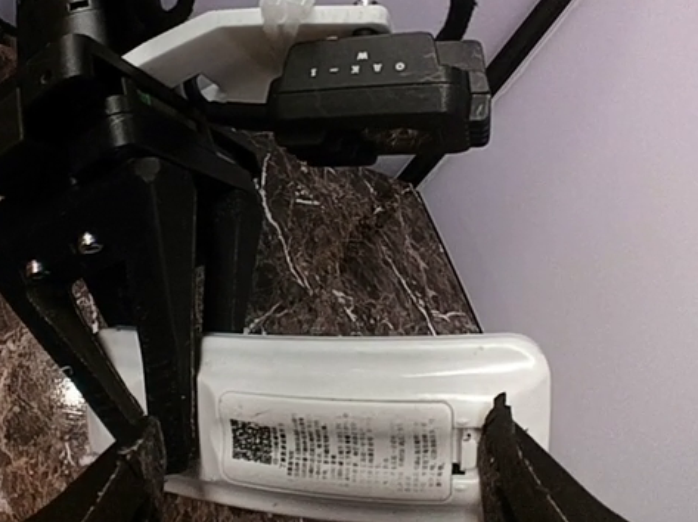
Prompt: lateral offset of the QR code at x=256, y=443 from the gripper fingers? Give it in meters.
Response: Left by 0.016 meters.

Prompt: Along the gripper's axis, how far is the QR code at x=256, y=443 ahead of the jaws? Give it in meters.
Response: 0.011 meters.

